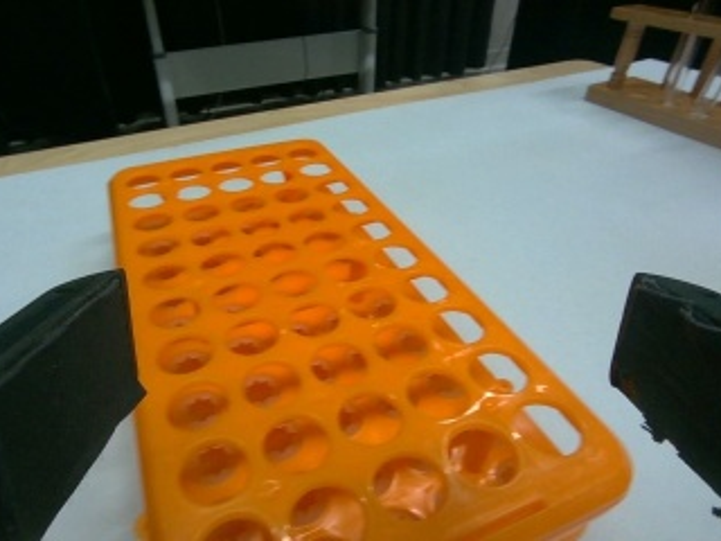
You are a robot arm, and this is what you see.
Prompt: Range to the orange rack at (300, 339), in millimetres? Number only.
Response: 166

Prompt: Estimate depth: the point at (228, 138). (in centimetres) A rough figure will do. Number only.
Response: 42

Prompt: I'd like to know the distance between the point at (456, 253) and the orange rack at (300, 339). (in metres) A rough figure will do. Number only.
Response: 0.15

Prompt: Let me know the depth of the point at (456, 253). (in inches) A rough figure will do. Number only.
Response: 12

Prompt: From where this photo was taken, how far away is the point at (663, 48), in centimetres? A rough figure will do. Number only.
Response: 109

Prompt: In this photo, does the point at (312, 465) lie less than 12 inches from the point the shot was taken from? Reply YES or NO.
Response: YES

